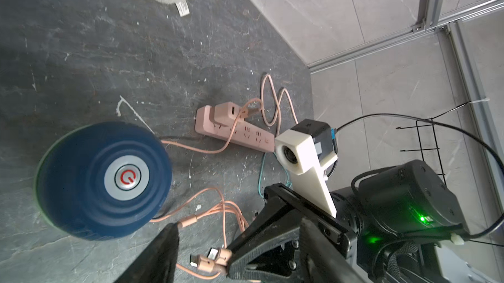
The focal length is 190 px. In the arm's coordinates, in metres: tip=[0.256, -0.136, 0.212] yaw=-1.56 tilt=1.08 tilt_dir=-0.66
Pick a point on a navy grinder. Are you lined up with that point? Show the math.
Navy grinder: at (103, 177)
Spot straight below the gripper: (238, 234)
Offset right in the picture ≈ -0.044 m
Offset up in the picture ≈ 0.027 m
Picture right, in the arm's axes = (cos(yaw), sin(yaw)) = (cos(-1.56), sin(-1.56)) = (0.011, -1.000)
Picture up, in the arm's axes = (-sin(yaw), cos(yaw)) = (1.000, 0.011)
Move = offset right · picture right + offset up · picture up = -0.044 · (0.011, -1.000) + 0.027 · (1.000, 0.011) = (0.027, 0.044) m
New position = tip + move = (0.256, -0.136) + (0.027, 0.044) = (0.283, -0.092) m
Distance to move = √(0.027² + 0.044²) = 0.052 m
Lined up (within 0.02 m)? 0.052 ≥ 0.02, so no
